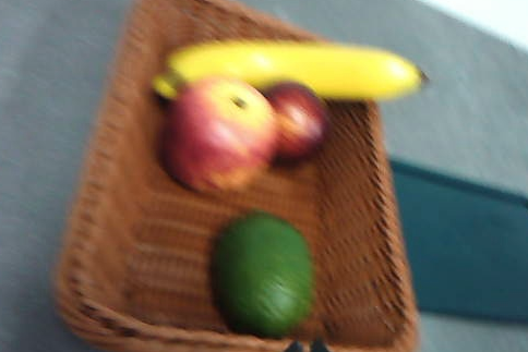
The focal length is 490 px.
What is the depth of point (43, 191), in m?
0.30
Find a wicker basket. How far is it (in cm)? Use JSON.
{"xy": [132, 277], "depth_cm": 28.9}
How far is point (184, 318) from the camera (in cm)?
29.1
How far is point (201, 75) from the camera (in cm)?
34.5
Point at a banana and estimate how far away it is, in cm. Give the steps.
Location: (340, 72)
Edges: (167, 69), (420, 71)
Size in pixels = √((420 − 167)² + (71 − 69)²) = 253 px
True size ≈ 18.4 cm
Distance from the camera = focal length × true size / size in pixels = 490 × 18.4 / 253 = 35.6 cm
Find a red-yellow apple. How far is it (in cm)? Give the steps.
Location: (219, 143)
Edges: (220, 77), (220, 189)
Size in pixels = 189 − 77 = 112 px
True size ≈ 6.9 cm
Distance from the camera = focal length × true size / size in pixels = 490 × 6.9 / 112 = 30.2 cm
